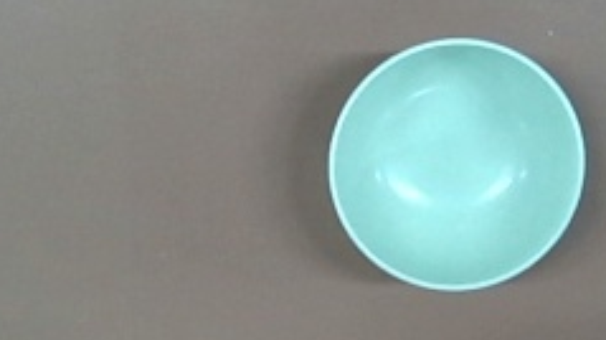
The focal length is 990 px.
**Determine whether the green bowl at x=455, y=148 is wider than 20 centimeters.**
no

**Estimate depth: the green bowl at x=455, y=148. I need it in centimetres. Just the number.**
56.7

